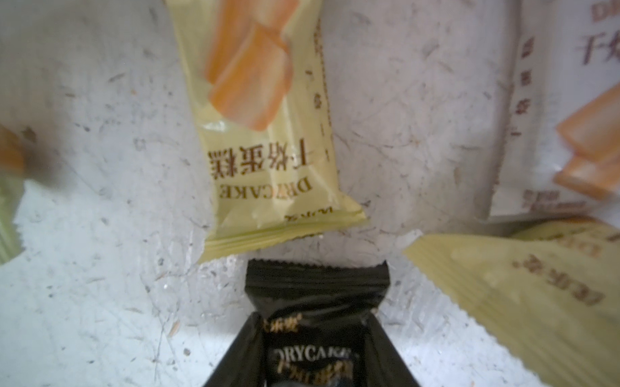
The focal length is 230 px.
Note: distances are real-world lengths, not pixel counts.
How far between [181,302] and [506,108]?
0.14 meters

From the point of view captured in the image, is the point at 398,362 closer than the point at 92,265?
Yes

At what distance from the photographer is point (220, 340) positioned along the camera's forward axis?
0.10m

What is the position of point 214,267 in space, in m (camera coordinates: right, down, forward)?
(-0.038, 0.027, 0.090)

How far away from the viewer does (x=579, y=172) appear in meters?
0.07

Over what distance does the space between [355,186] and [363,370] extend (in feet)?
0.20

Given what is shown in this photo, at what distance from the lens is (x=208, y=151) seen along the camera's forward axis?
62 millimetres

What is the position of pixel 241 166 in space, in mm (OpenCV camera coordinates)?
(-19, -7, 63)

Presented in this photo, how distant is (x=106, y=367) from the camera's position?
0.10m

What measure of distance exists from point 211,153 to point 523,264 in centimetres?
9.2

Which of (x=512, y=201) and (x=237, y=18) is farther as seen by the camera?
(x=512, y=201)

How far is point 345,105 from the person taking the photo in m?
0.08

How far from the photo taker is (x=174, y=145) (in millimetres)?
79

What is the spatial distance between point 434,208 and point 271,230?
0.205 ft

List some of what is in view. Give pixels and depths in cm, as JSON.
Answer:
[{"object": "black packet", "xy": [315, 302], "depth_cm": 7.9}]

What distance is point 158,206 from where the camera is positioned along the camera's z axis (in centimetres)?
8.3

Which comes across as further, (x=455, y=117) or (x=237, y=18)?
(x=455, y=117)

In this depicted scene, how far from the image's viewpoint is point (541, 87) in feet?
0.21
